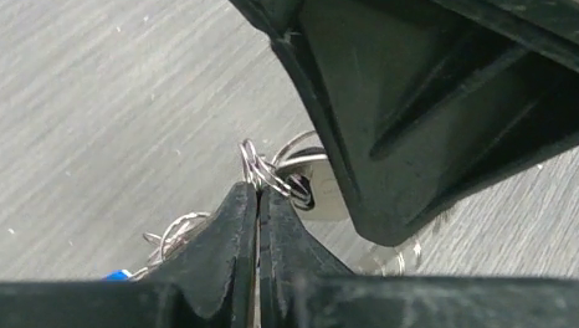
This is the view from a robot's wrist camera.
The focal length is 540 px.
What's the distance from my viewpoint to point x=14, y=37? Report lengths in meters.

0.37 meters

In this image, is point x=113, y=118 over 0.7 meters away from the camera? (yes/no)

no

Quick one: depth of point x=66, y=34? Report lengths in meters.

0.37 meters

